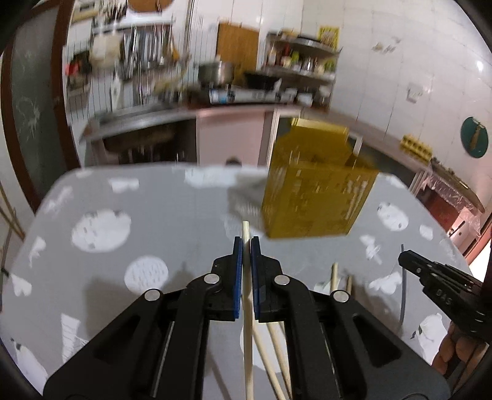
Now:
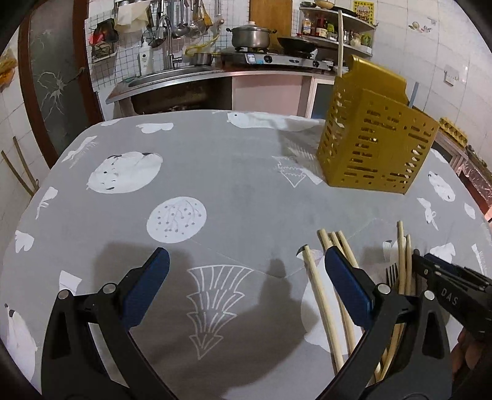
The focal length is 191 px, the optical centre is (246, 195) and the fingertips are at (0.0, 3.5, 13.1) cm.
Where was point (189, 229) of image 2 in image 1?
[156, 284]
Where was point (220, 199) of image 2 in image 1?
[177, 258]
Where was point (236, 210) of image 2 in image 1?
[190, 267]
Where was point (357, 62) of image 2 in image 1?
[293, 125]
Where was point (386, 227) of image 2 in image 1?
[320, 271]
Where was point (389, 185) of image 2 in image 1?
[328, 230]
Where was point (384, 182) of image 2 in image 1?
[323, 229]
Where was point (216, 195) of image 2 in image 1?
[175, 253]
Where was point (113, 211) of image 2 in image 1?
[97, 267]
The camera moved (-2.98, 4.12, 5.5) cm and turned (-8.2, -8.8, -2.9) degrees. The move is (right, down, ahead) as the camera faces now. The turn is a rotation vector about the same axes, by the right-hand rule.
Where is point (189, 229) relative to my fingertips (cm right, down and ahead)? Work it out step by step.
In image 1: (156, 284)
Lens distortion: too large to triangulate
Depth by eye ≈ 17.1 cm
Right of the camera ≈ -5.3 cm
Down from the camera ≈ 3.2 cm
From the fingertips = (right, down, depth) - fingertips = (-5.3, 3.2, 17.1) - (0.0, 3.5, 13.1) = (-5.3, -0.3, 4.0) cm
Would the fingertips close on that exact spot? no
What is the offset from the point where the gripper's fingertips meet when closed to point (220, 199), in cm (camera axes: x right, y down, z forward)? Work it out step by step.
In image 1: (177, 258)
Lens distortion: too large to triangulate
Depth by eye ≈ 19.9 cm
Right of the camera = (x - centre x) · depth / focal length = (220 - 246) · 19.9 / 191 = -2.7 cm
Down from the camera = (y - centre y) · depth / focal length = (199 - 195) · 19.9 / 191 = 0.4 cm
From the fingertips = (right, down, depth) - fingertips = (-2.7, 0.4, 19.9) - (0.0, 3.5, 13.1) = (-2.7, -3.1, 6.8) cm
Would the fingertips close on that exact spot? no
